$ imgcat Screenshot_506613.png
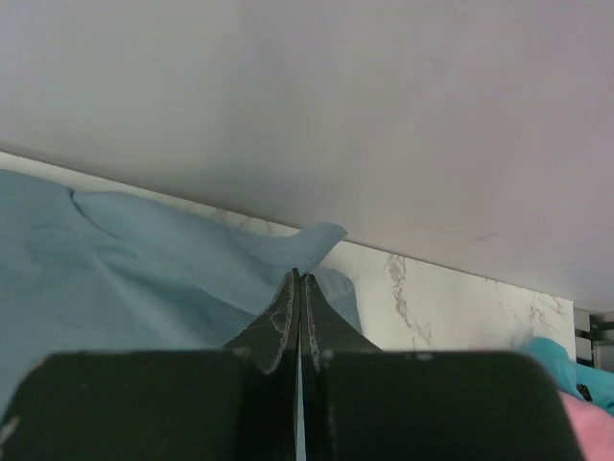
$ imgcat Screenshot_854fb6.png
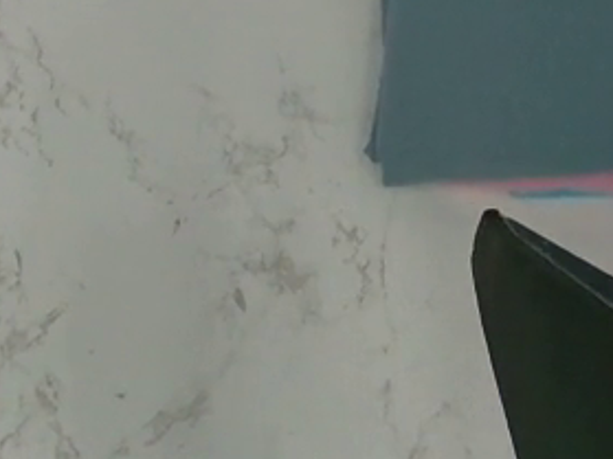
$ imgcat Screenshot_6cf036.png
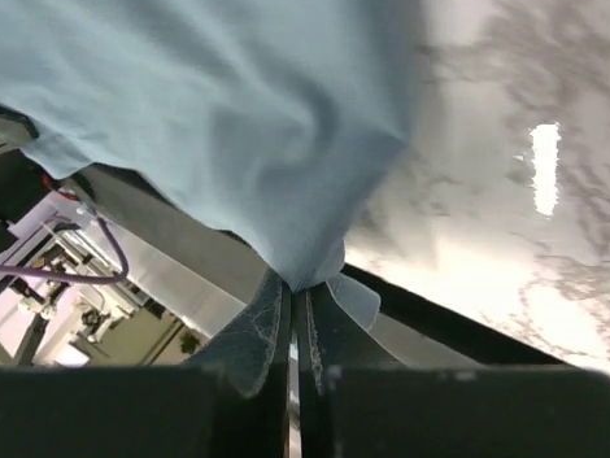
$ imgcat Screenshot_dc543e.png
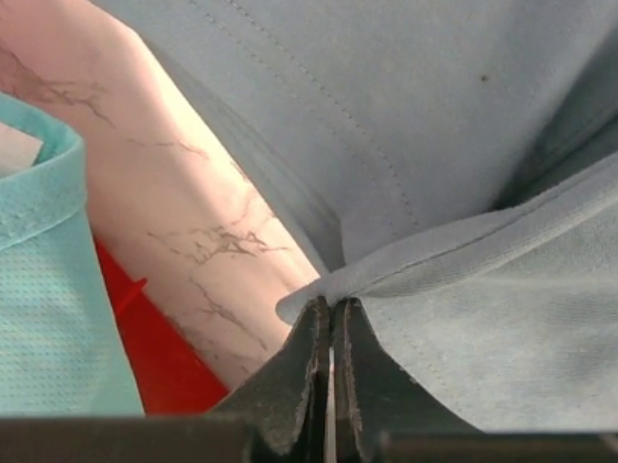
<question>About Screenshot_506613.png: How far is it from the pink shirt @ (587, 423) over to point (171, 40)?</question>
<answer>Approximately 0.368 m</answer>
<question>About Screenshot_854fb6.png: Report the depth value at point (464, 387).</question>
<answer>Approximately 0.474 m</answer>
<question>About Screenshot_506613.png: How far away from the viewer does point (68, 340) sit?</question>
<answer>Approximately 0.279 m</answer>
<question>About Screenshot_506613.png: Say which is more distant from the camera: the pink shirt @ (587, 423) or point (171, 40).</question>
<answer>The pink shirt @ (587, 423)</answer>
